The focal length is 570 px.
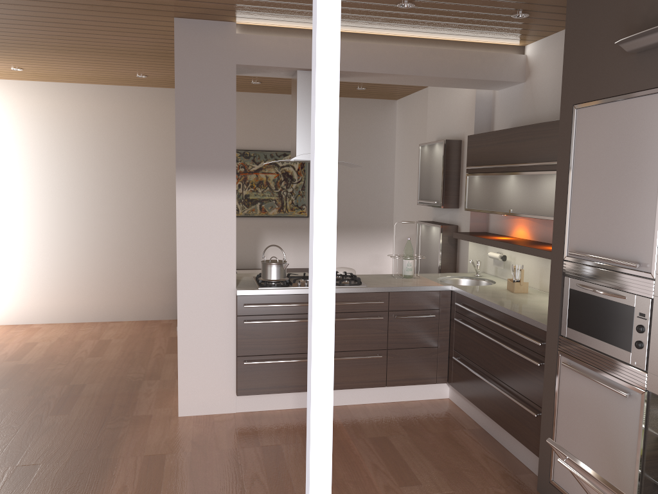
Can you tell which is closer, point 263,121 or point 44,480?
point 44,480

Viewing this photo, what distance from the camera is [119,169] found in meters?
6.50

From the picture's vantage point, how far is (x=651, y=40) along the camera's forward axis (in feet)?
7.28

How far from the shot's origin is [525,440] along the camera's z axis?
10.8 ft

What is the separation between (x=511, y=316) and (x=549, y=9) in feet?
6.05

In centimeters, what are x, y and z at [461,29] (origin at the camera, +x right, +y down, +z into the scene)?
(89, -147, 386)

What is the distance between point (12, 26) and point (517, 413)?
423cm

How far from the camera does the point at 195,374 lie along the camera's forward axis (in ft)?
13.1

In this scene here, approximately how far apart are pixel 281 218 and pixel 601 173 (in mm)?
4727

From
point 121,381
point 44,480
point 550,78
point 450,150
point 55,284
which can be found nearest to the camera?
point 44,480

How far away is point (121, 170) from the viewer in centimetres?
651

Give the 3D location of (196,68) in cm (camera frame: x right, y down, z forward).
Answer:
(-88, -118, 377)

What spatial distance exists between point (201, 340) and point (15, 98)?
4046mm

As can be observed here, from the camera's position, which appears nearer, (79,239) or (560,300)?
(560,300)

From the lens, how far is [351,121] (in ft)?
23.0

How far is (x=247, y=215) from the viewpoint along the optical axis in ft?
22.5

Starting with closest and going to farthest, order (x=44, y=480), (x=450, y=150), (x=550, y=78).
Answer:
(x=44, y=480)
(x=550, y=78)
(x=450, y=150)

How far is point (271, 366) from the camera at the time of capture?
4.03 m

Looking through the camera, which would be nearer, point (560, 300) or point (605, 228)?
point (605, 228)

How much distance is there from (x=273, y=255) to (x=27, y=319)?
288cm

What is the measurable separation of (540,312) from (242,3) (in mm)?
2555

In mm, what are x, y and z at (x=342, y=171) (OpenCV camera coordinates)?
(171, -936, 7061)

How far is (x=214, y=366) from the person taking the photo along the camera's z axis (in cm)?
402
